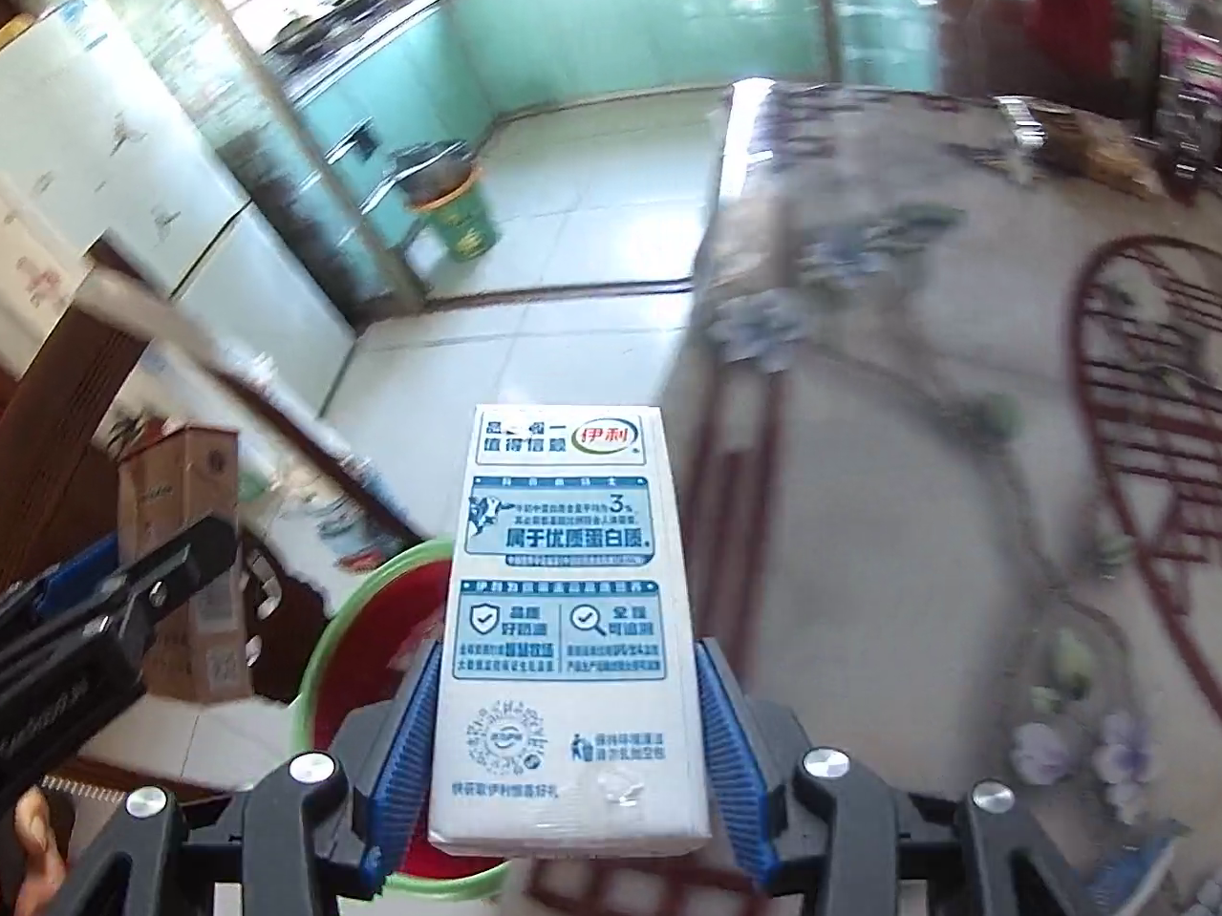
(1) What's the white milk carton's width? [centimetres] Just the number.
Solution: 5.0
